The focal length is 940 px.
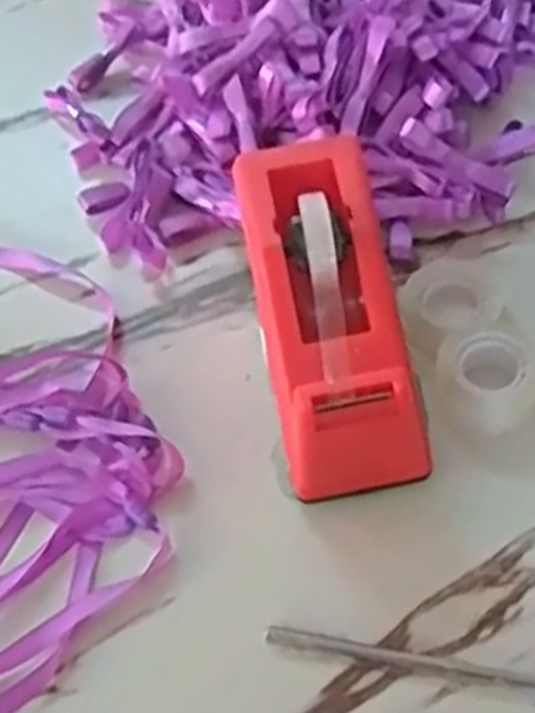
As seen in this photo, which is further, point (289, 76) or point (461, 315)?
point (289, 76)

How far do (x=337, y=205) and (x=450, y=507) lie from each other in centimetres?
13.8

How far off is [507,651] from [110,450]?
19.4 cm

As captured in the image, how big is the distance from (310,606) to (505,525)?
9.2 cm

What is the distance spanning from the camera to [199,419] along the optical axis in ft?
1.457

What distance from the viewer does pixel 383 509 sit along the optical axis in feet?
1.335

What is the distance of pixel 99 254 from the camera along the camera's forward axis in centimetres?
51.4

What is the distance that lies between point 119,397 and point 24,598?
0.101 m

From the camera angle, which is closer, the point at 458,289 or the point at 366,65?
the point at 458,289

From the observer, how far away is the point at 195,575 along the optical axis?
0.397 meters

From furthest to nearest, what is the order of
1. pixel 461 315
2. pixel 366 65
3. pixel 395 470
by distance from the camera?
1. pixel 366 65
2. pixel 461 315
3. pixel 395 470

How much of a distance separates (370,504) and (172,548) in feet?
0.292

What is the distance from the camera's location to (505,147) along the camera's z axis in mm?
501

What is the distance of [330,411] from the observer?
36.2 cm

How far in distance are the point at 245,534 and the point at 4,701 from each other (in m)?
0.119

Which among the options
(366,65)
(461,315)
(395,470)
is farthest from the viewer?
(366,65)

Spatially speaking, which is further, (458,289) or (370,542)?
(458,289)

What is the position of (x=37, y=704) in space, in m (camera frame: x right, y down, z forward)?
(-0.093, 0.141, 0.374)

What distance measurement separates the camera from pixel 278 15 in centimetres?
52.4

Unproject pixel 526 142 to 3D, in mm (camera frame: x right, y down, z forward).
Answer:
(136, -109, 502)

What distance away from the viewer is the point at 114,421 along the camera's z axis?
0.439 m

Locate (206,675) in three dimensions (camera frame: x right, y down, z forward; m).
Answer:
(-0.025, 0.130, 0.370)

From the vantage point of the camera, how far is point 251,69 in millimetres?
523
